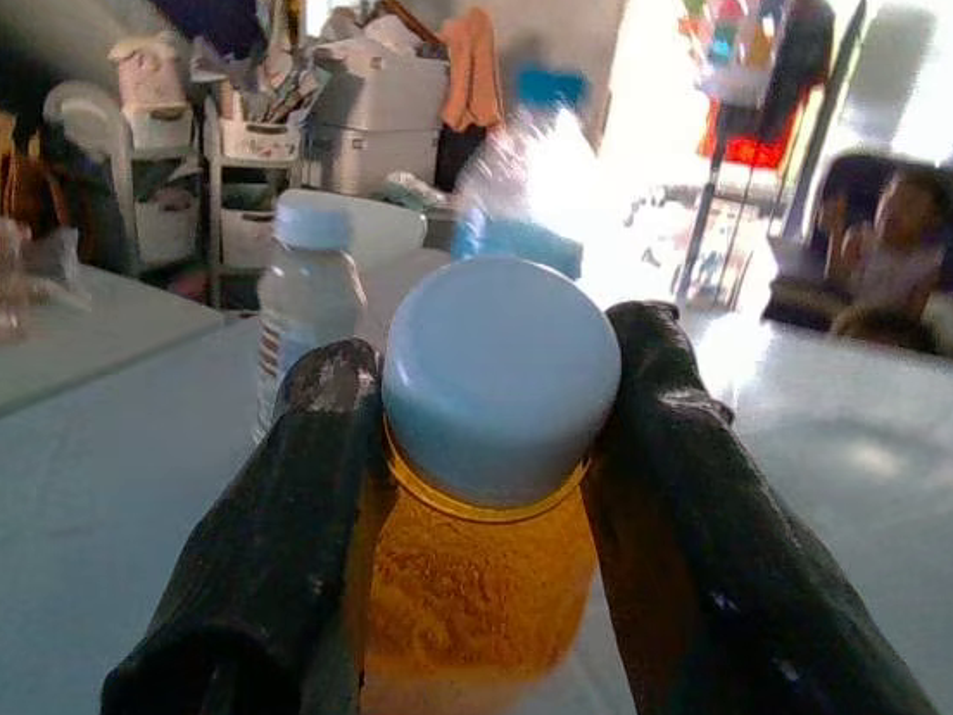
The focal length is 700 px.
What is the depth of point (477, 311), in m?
0.082
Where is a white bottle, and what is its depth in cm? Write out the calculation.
Location: (309, 287)
Edges: (259, 315), (359, 318)
Size in the image = √((359 - 259)² + (318 - 315)²) = 100 px
Actual size ≈ 4.8 cm
Depth = focal length × actual size / size in the image = 700 × 4.8 / 100 = 33.6 cm
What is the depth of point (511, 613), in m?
0.103
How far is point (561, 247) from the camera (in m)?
0.287
